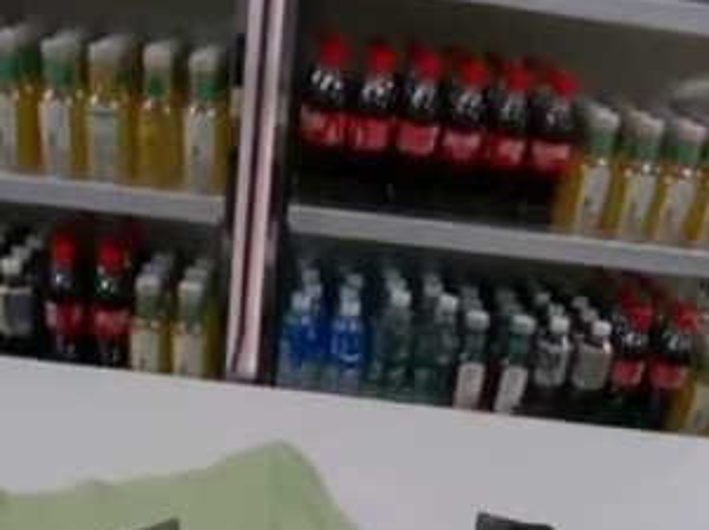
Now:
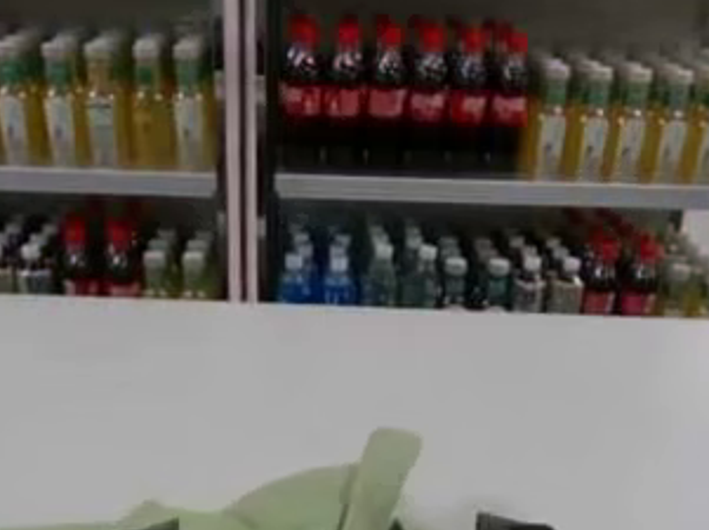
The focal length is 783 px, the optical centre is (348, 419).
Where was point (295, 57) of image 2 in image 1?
[321, 80]
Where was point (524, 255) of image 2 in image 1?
[550, 314]
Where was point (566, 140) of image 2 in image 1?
[608, 195]
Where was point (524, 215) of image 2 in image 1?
[551, 269]
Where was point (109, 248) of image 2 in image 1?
[98, 269]
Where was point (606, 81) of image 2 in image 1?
[656, 135]
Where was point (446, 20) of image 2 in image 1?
[484, 55]
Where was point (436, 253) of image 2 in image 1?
[457, 304]
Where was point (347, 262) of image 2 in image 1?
[359, 307]
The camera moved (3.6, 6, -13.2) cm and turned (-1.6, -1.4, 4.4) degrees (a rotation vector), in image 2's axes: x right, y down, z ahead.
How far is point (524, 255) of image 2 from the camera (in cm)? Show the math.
In image 1: (550, 314)
Lens distortion: small
With the camera's turn undone = (550, 314) rotated by (1.6, 1.4, -4.4) degrees = (562, 275)
Shift in x = 562 - 524 = 38 px
Pixels from centre = 562 - 348 = 214 px
Depth = (focal length * move right - pixels from centre * move ahead) / shift = (783 * 3.6 - 214 * (-13.2)) / 38 = (2818.8 - (-2824.8)) / 38 = 5643.6 / 38 = 148.5 cm
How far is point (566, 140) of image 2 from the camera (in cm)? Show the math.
In image 1: (608, 195)
Lens distortion: small
With the camera's turn undone = (608, 195) rotated by (1.6, 1.4, -4.4) degrees = (613, 149)
Shift in x = 613 - 566 = 47 px
Pixels from centre = 613 - 348 = 265 px
Depth = (focal length * move right - pixels from centre * move ahead) / shift = (783 * 3.6 - 265 * (-13.2)) / 47 = (2818.8 - (-3498)) / 47 = 6316.8 / 47 = 134.4 cm
